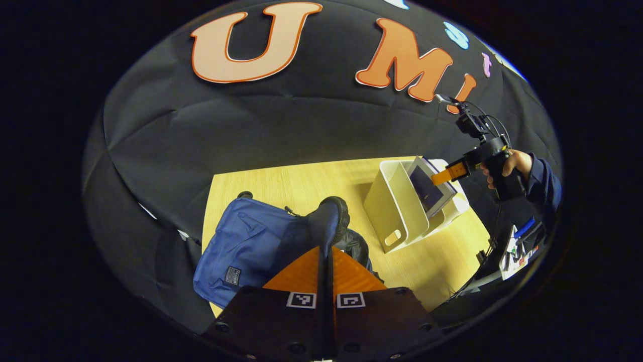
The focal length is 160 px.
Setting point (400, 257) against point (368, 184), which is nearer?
point (400, 257)

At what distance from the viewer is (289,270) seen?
98 millimetres

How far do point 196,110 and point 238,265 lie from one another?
0.48 meters

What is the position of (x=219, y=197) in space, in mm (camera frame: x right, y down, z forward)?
(-371, 57, 503)

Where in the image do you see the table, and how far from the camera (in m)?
[301,183], 0.602 m

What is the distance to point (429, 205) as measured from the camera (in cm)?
37.4

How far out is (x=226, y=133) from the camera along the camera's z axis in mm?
430

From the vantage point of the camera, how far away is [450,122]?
0.59 metres

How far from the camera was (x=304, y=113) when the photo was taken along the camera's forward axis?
17.55 inches

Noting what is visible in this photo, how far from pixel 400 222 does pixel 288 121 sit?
460 millimetres

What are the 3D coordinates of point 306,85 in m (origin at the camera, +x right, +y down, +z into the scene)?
(-0.039, -0.298, 0.357)

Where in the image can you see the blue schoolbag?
(246, 247)

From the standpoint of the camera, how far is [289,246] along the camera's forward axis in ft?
1.07

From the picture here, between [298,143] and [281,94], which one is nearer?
[281,94]

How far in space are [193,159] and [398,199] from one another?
0.74m

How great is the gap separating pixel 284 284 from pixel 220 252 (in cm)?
28.8

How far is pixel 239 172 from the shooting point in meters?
0.60

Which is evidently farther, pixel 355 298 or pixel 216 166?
pixel 216 166

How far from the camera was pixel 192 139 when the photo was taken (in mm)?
384
